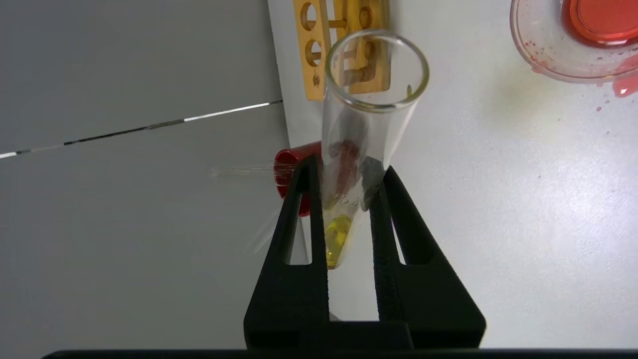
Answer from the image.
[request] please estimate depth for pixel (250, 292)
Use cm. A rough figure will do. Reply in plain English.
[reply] From where the picture was taken, pixel (250, 292) is about 54 cm away.
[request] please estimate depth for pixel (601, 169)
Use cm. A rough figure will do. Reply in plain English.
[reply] From where the picture was taken, pixel (601, 169) is about 22 cm away.
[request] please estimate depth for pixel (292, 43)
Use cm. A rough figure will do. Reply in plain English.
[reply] From where the picture was taken, pixel (292, 43) is about 44 cm away.
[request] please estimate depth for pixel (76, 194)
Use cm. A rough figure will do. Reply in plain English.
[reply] From where the picture was taken, pixel (76, 194) is about 38 cm away.
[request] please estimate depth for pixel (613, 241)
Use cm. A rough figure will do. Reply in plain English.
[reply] From where the picture was taken, pixel (613, 241) is about 22 cm away.
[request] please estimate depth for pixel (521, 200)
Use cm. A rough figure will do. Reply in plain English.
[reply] From where the picture was taken, pixel (521, 200) is about 27 cm away.
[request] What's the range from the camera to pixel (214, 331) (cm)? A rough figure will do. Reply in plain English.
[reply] From where the picture was taken, pixel (214, 331) is about 51 cm away.
